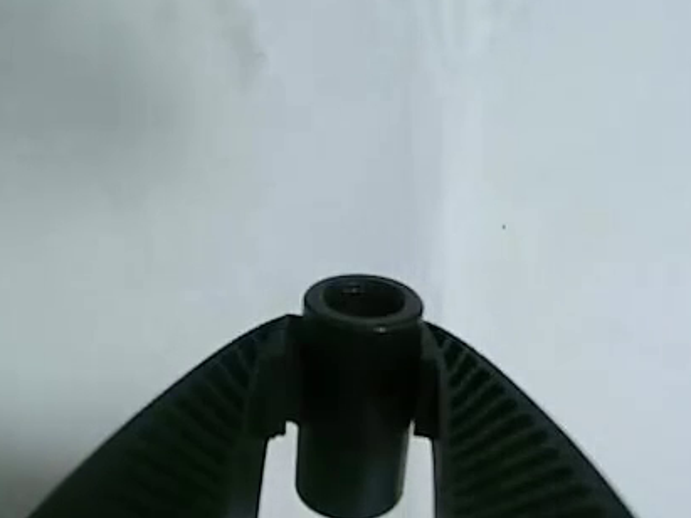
3D distance between the white table seen at (165, 86) and point (318, 86):
44 mm
depth of the white table seen at (165, 86):
219 mm
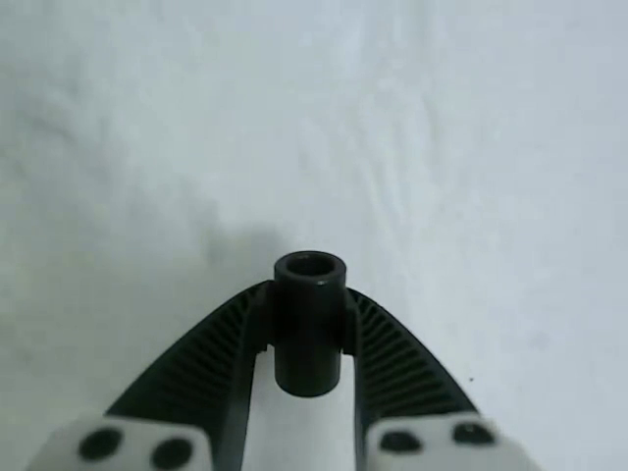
3D distance between point (266, 104) and point (134, 52):
43 mm
depth of the black sleeve seen at (311, 325):
118 mm
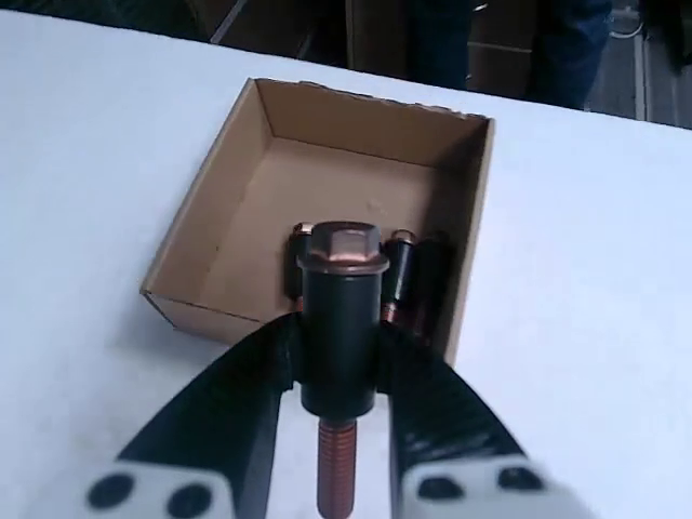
3D distance between the black sleeve seen at (341, 281) and the open brown cardboard box seen at (211, 231):
192 mm
depth of point (289, 496):
234 mm
